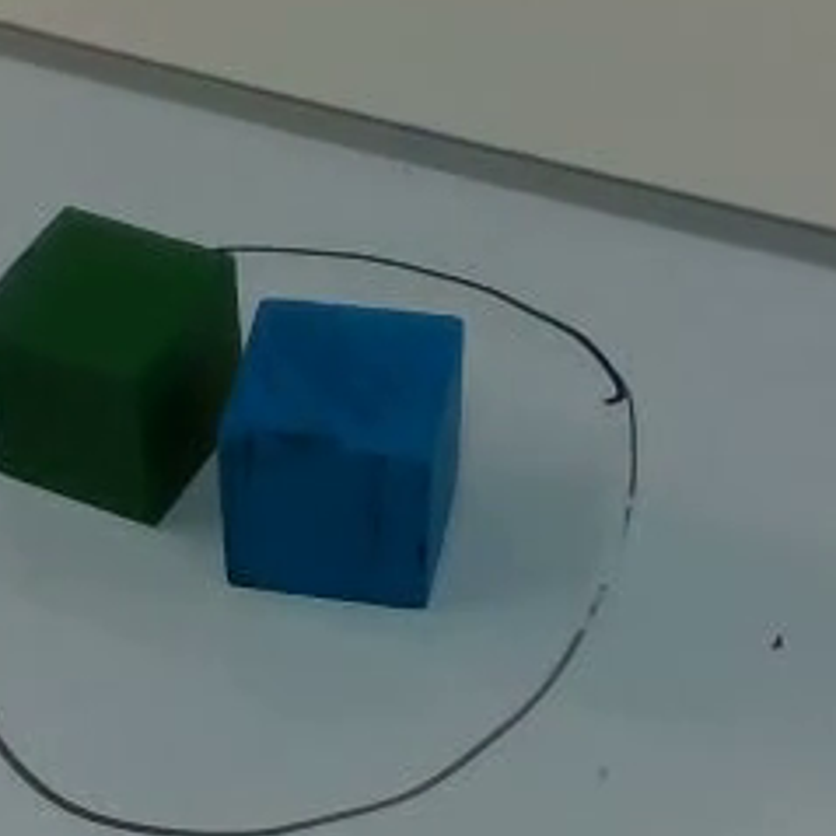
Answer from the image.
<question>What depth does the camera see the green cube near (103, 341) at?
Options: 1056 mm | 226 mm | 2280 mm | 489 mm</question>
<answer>489 mm</answer>
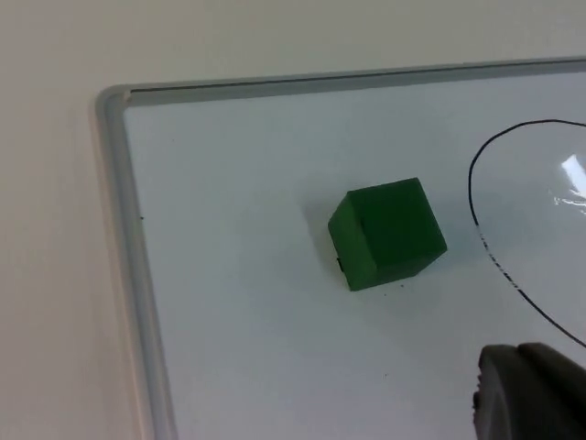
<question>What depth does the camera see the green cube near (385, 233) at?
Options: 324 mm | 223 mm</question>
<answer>324 mm</answer>
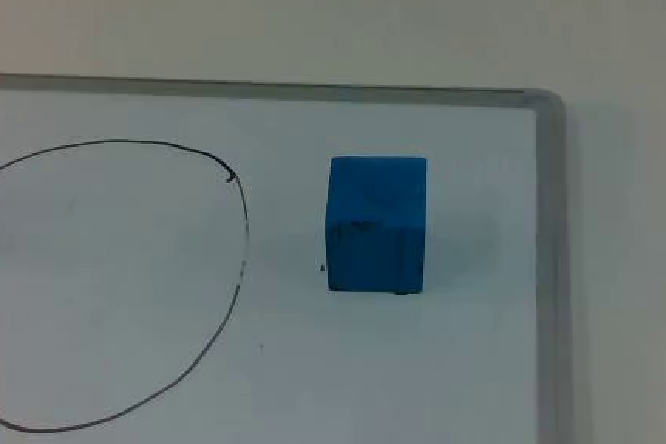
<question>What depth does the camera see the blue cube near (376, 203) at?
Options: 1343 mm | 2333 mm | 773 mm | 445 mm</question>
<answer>445 mm</answer>
